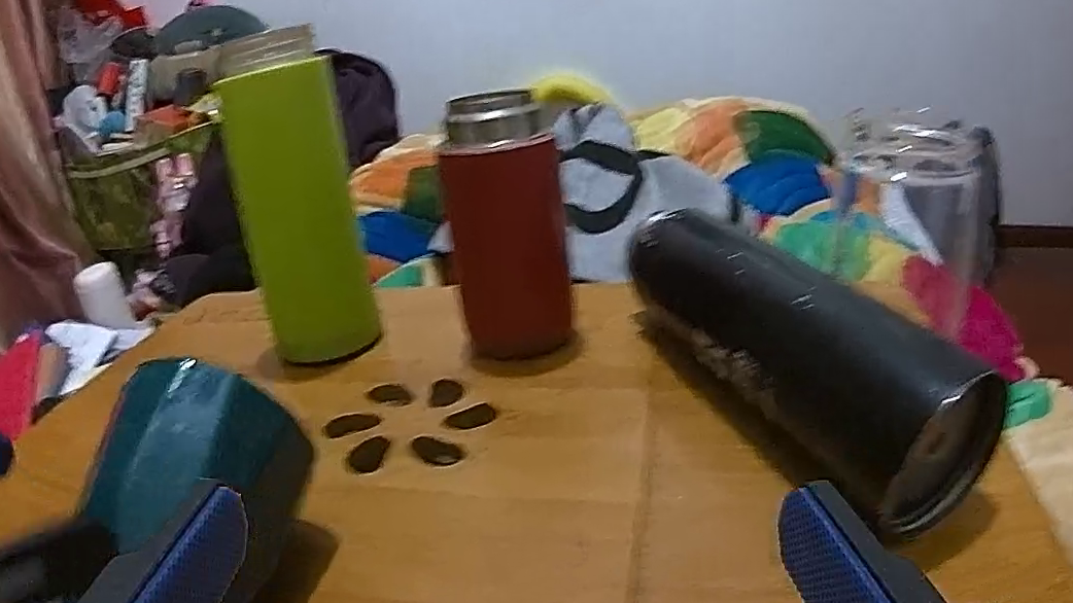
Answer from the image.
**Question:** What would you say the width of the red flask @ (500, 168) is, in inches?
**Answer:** 2.2 in

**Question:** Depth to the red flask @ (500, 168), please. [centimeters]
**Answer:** 28.4 cm

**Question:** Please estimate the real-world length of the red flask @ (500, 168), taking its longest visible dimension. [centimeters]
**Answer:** 13.1 cm

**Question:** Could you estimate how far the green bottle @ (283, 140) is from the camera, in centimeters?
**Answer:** 30.0 cm

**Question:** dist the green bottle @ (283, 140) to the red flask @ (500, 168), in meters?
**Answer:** 0.113 m

